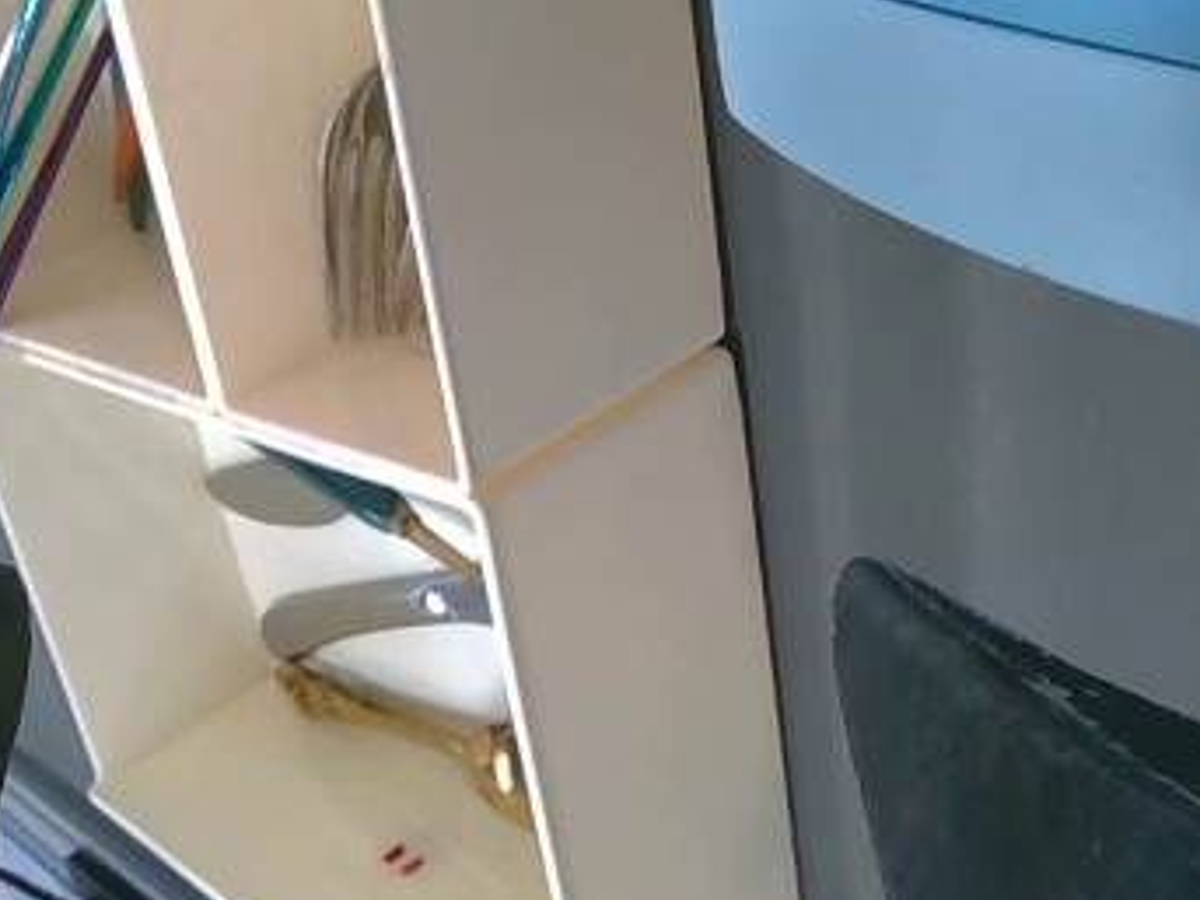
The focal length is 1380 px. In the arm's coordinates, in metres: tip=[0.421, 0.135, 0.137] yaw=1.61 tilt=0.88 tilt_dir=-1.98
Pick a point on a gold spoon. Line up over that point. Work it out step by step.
Gold spoon: pixel (488, 754)
Spot straight below the gripper: (976, 275)
Gap right in the picture ~ -0.100 m
Gap up in the picture ~ -0.173 m
Picture right, in the arm's axes = (cos(yaw), sin(yaw)) = (cos(1.61), sin(1.61)) = (-0.039, 0.999)
Picture up, in the arm's axes = (-sin(yaw), cos(yaw)) = (-0.999, -0.039)
Move = gap right * picture right + gap up * picture up = -0.100 * (-0.039, 0.999) + (-0.173) * (-0.999, -0.039) = (0.177, -0.093) m
New position = tip + move = (0.421, 0.135) + (0.177, -0.093) = (0.598, 0.042) m
Distance to move = sqrt(0.177**2 + (-0.093)**2) = 0.200 m
Already lined up (within 0.02 m)? 0.200 >= 0.02, so no
